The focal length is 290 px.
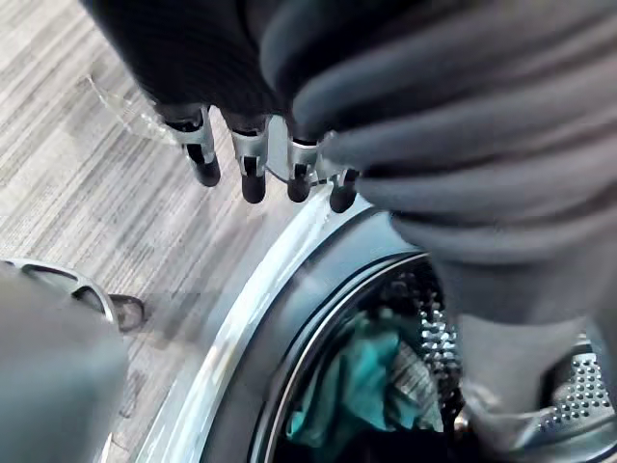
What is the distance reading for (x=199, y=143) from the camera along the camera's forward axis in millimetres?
136

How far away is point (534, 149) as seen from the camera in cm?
5.1

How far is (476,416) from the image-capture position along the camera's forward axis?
9.7 centimetres

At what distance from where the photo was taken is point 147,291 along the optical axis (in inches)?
22.20

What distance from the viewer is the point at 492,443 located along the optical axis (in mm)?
101

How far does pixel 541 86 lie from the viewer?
4.7 cm

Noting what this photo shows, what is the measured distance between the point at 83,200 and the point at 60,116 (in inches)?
7.26

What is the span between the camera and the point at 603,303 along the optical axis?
0.240 feet

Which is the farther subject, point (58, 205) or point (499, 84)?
point (58, 205)

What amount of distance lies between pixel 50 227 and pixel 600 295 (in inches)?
29.37

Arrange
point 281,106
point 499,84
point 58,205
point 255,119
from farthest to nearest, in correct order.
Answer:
point 58,205 → point 255,119 → point 281,106 → point 499,84

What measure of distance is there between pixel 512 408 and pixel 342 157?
0.097m

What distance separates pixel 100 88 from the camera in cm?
61.1

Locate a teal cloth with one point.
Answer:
(361, 386)

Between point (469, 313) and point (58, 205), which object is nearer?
point (469, 313)

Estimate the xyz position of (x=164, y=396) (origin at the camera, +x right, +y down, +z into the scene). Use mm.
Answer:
(-284, 290, 542)

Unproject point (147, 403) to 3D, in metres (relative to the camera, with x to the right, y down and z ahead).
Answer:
(-0.311, 0.299, 0.536)

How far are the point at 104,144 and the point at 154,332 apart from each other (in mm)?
393
